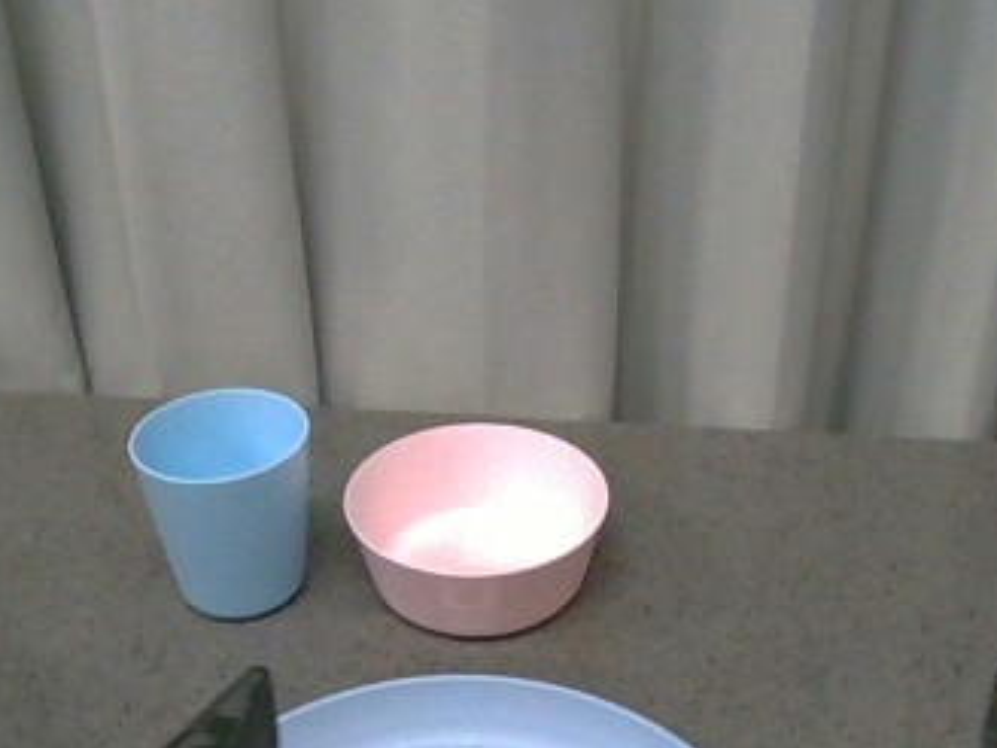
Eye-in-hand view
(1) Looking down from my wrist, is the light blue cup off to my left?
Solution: yes
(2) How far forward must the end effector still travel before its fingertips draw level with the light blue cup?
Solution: roughly 347 mm
